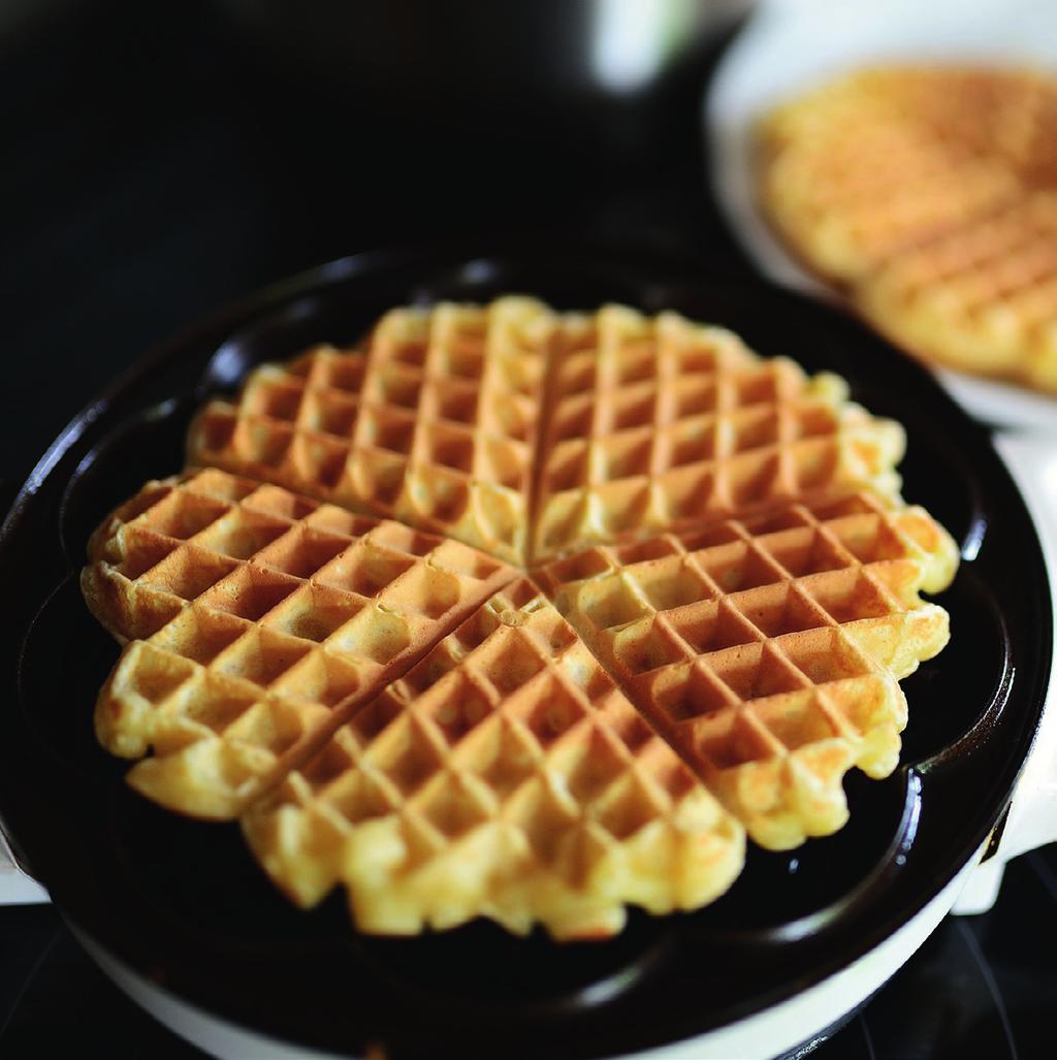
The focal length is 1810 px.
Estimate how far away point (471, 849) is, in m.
0.319
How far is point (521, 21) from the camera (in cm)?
46.7
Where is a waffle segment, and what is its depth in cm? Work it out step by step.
Position in the image: (499, 796)
Edge pixels: (244, 822), (710, 796)
Span in pixels = √((710 - 244)² + (822 - 796)²) = 467 px
Actual span ≈ 8.5 cm
Depth = focal length · actual span / span in pixels = 1810 · 8.5 / 467 = 32.9 cm
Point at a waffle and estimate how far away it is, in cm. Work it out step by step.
Position in the image: (476, 654)
Edge pixels: (126, 648), (953, 572)
Span in pixels = √((953 - 126)² + (648 - 572)²) = 830 px
Actual span ≈ 16.8 cm
Depth = focal length · actual span / span in pixels = 1810 · 16.8 / 830 = 36.6 cm
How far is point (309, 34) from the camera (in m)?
0.483
